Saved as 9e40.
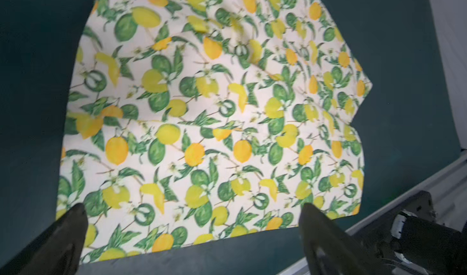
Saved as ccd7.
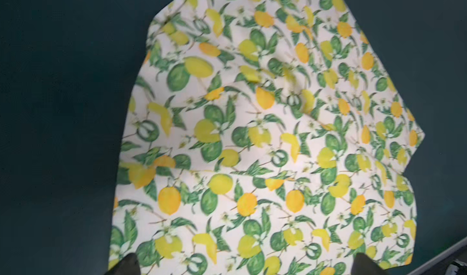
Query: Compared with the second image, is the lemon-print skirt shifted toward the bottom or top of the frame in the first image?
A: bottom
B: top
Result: B
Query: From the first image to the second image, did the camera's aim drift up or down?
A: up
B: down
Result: A
